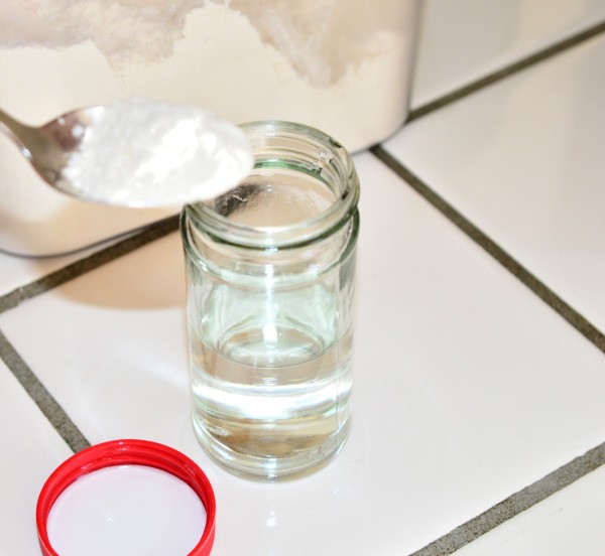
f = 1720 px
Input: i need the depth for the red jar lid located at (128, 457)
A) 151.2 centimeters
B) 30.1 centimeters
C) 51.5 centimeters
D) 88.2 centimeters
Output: C
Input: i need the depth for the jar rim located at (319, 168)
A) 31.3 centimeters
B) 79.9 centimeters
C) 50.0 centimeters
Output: C
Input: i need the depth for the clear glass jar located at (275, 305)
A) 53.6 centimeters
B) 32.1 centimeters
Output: A
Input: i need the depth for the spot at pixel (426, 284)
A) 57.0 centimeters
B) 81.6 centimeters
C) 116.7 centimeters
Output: A
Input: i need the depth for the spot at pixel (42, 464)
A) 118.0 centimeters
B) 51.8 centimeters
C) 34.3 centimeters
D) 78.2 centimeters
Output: B
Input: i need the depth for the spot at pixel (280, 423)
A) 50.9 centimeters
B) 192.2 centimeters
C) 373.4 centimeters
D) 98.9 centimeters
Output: A
